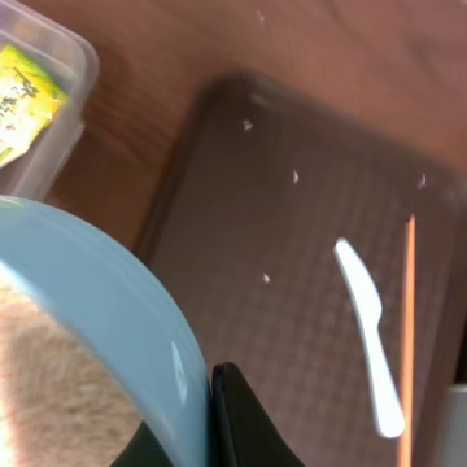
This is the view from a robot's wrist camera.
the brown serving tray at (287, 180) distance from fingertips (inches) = 12
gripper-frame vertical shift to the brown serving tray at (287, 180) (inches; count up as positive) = -2
